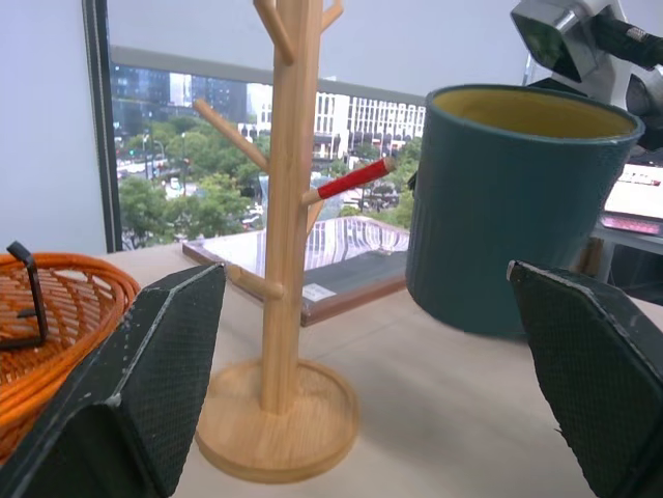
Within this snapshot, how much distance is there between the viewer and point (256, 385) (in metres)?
0.314

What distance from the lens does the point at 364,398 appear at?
0.321 meters

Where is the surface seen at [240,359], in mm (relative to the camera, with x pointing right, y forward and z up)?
(-80, 355, -95)

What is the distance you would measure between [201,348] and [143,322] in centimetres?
1.9

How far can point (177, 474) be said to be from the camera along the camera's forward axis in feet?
0.224

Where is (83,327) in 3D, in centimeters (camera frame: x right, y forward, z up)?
(-21.0, 34.1, -6.5)

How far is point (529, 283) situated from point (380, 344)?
1.068 ft

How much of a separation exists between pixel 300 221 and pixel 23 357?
0.821ft

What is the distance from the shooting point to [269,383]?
0.281 m

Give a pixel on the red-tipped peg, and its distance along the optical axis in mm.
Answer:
[352,177], 229 mm

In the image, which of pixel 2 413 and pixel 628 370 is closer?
pixel 628 370

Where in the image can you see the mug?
(512, 206)

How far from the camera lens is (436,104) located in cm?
23.5

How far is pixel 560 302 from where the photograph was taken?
78 millimetres

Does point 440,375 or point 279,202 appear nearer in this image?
point 279,202

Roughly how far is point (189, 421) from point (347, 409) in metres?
0.231

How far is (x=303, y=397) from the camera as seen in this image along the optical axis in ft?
0.967

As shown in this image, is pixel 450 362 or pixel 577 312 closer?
pixel 577 312

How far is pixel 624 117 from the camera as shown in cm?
20.5
